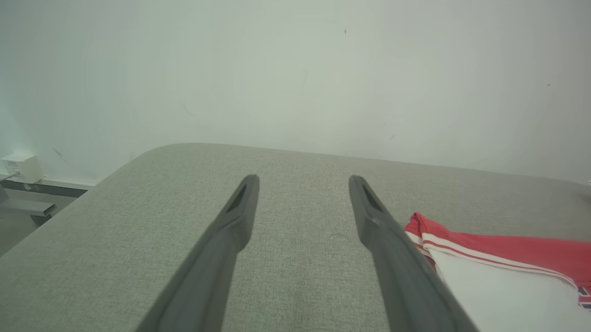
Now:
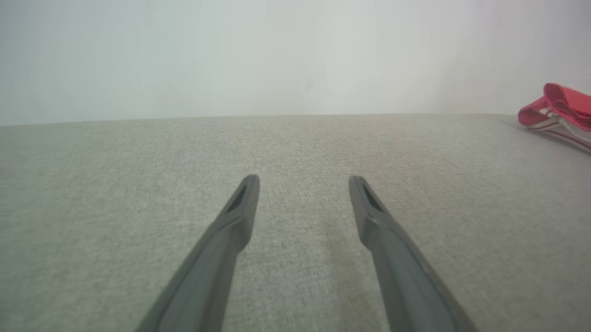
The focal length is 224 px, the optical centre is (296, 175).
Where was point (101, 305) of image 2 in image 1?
[325, 222]
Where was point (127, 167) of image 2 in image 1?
[311, 179]
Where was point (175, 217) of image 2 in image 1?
[339, 202]
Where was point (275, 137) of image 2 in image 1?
[374, 174]
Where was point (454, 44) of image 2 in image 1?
[524, 115]
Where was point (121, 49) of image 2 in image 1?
[280, 107]
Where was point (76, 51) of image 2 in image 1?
[256, 105]
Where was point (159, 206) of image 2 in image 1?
[332, 197]
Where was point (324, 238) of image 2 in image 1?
[399, 221]
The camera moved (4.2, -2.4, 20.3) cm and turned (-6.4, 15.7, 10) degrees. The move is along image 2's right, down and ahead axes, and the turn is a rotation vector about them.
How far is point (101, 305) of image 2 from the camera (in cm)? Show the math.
In image 1: (325, 222)
Lens distortion: too large to triangulate
Depth: about 8.2 cm
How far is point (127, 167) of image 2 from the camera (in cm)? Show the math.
In image 1: (311, 179)
Lens distortion: small
Corrected for the turn = (311, 179) rotated by (6.4, -15.7, -10) degrees = (247, 156)
Parallax in x = 247 - 127 = 120 px
Pixels from centre = 247 - 296 = -49 px
Depth = (focal length * move right - pixels from centre * move ahead) / parallax = (224 * 4.2 - (-49) * 20.3) / 120 = (940.8 - (-994.7)) / 120 = 1935.5 / 120 = 16.1 cm
